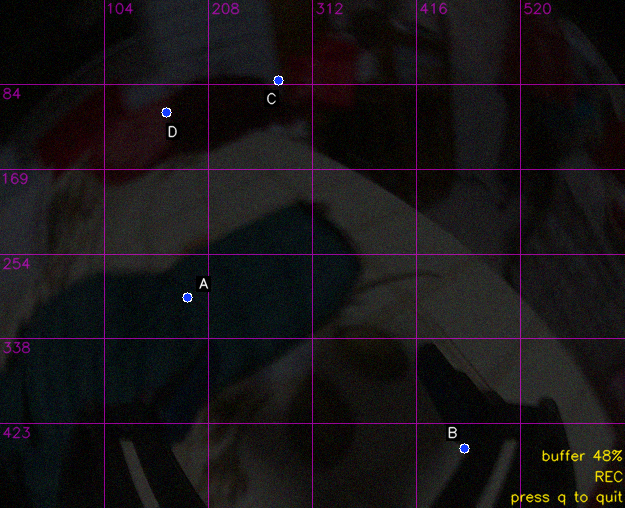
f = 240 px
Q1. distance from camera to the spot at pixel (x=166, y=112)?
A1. 59.6cm.

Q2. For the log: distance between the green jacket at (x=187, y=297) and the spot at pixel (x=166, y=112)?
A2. My estimate is 85.5cm.

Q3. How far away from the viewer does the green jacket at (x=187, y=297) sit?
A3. Roughly 18.2cm from the viewpoint.

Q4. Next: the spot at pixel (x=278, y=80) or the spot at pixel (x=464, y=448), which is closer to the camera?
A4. The spot at pixel (x=464, y=448) is closer to the camera.

